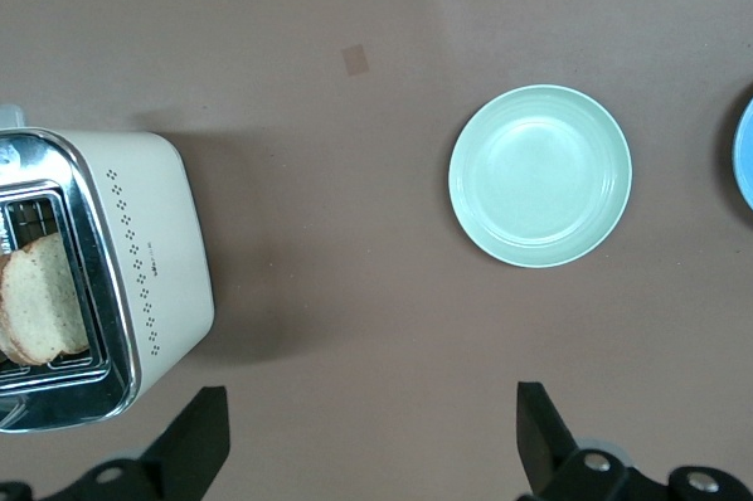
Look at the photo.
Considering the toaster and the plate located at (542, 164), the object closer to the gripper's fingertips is the toaster.
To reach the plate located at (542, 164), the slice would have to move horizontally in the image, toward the right.
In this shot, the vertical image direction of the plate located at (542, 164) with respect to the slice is up.
